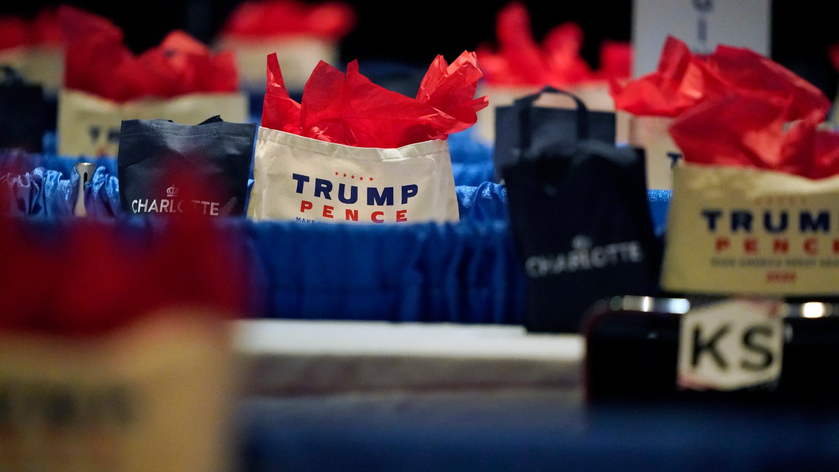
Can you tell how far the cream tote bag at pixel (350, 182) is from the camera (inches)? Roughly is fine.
The cream tote bag at pixel (350, 182) sits about 90 in away.

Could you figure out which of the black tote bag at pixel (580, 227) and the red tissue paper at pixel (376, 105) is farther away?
The red tissue paper is farther.

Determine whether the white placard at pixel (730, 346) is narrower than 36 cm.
yep

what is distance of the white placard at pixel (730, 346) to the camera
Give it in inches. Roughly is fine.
About 64 in from the camera.

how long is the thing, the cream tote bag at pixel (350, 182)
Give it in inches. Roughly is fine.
close to 15 in

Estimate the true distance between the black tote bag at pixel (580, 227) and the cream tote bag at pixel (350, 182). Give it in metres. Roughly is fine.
It comes to 0.61 m.

